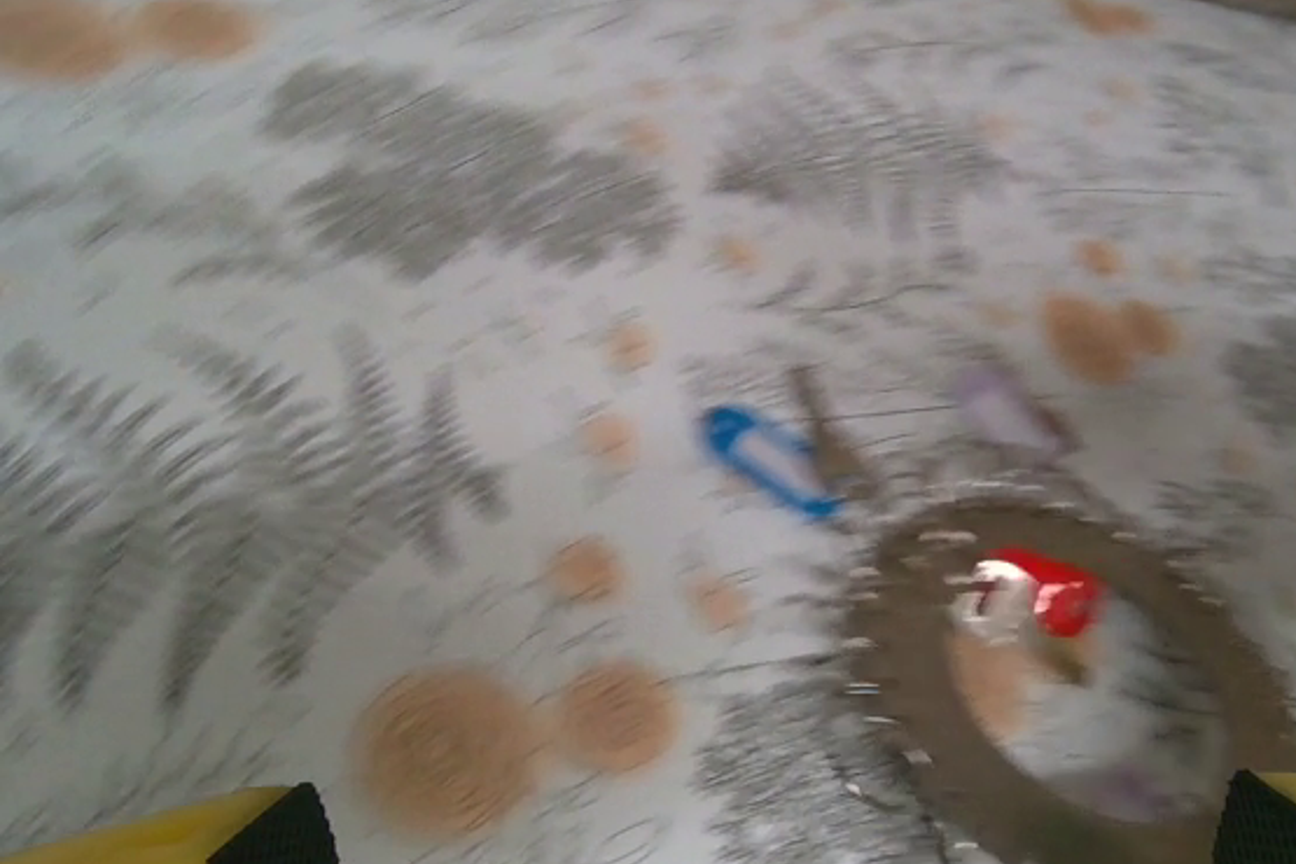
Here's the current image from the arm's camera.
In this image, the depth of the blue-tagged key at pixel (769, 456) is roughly 28 cm.
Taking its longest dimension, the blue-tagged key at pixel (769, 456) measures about 5 cm.
